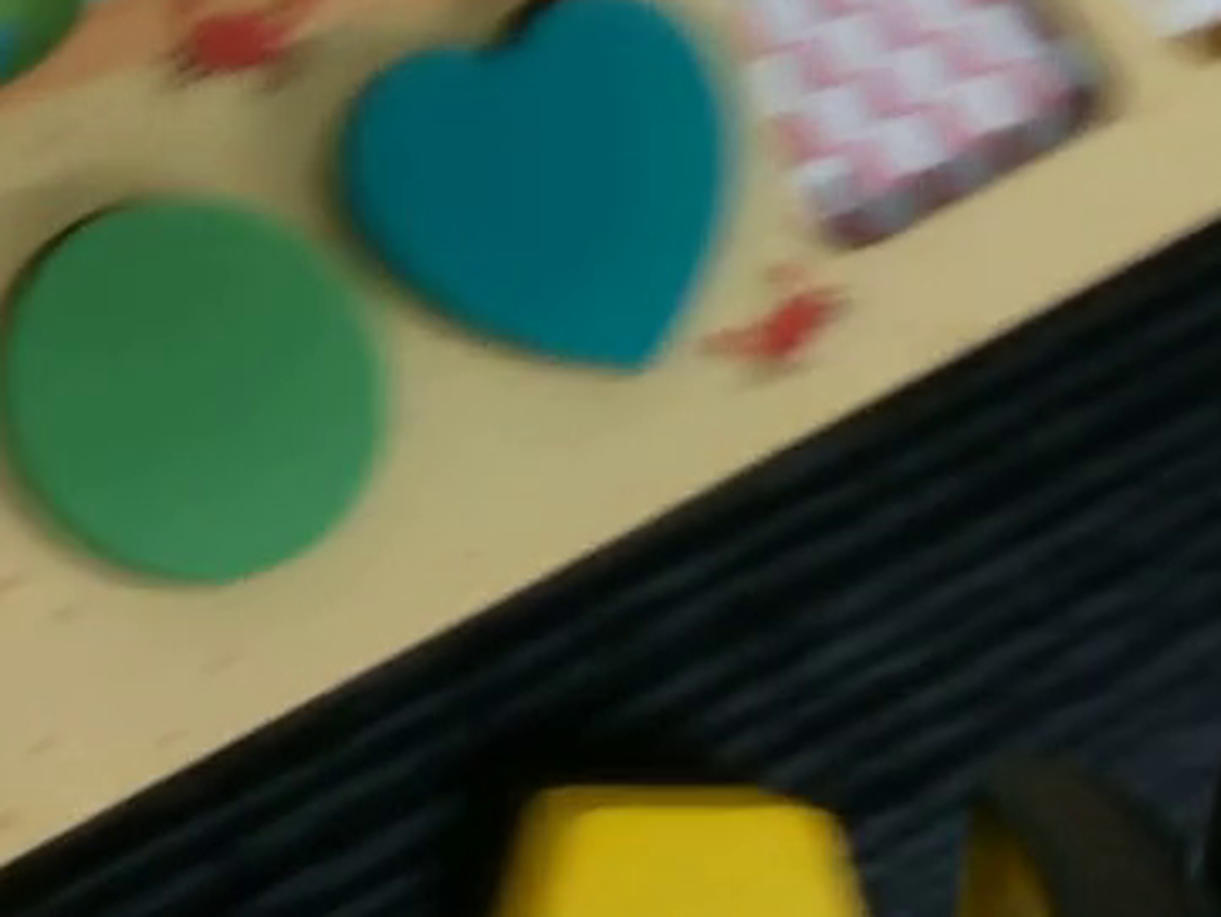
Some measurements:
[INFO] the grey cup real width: Grey cup not visible.
[INFO] green circle pixel: [184, 387]
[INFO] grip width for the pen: Pen not found.
